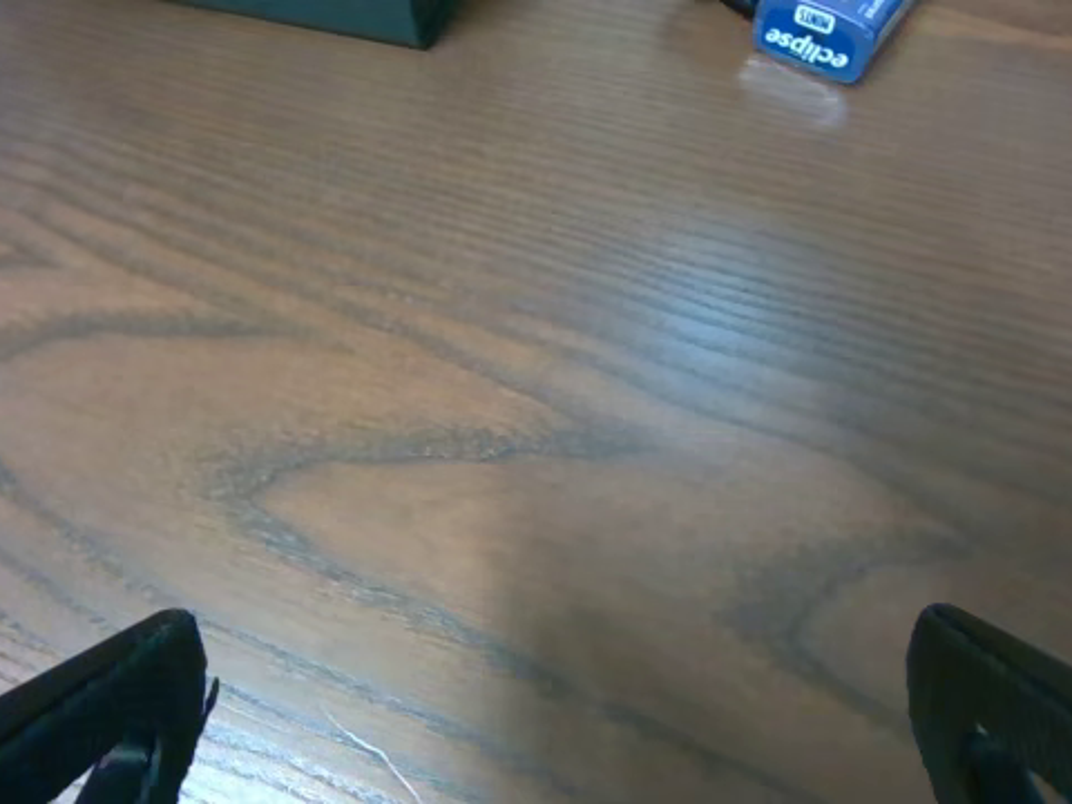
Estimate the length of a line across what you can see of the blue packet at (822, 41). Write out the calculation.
Real size ≈ 4.1 cm
Endpoints: (755, 41), (883, 41)
Size in pixels = 883 − 755 = 128 px
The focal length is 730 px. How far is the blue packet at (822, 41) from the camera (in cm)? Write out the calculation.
Distance from the camera = focal length × real size ÷ size in pixels = 730 × 4.1 ÷ 128 = 23.4 cm
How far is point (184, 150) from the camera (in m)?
0.243
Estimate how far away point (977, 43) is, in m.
0.249
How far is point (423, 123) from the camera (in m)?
0.244
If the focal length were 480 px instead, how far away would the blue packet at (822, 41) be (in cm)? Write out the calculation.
Distance from the camera = focal length × real size ÷ size in pixels = 480 × 4.1 ÷ 128 = 15.4 cm
